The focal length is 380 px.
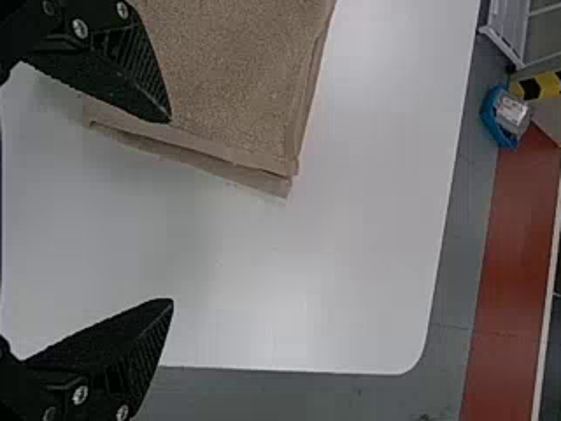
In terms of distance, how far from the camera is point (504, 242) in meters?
2.03

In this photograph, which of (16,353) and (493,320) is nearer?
(16,353)

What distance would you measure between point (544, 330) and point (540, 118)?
4.470 ft

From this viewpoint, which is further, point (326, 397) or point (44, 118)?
point (326, 397)

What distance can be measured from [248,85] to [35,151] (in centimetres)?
14.6

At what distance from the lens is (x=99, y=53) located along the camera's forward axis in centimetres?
13.3

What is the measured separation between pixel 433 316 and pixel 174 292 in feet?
5.53

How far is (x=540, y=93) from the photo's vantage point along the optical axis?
193.2cm

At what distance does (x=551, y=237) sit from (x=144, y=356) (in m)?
2.90

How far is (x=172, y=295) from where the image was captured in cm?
27.8

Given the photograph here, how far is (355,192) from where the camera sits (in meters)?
0.36

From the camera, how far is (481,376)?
1.91 meters

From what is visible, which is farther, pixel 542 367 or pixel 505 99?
pixel 542 367

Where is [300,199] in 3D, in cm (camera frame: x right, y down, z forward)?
(1.9, -1.0, 33.3)

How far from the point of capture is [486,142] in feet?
6.36

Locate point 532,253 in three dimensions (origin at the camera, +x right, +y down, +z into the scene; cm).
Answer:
(157.4, 27.0, 222.3)

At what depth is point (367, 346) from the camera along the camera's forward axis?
37.4 centimetres

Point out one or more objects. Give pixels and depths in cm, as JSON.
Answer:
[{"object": "towel", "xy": [221, 79], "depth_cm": 28.6}]
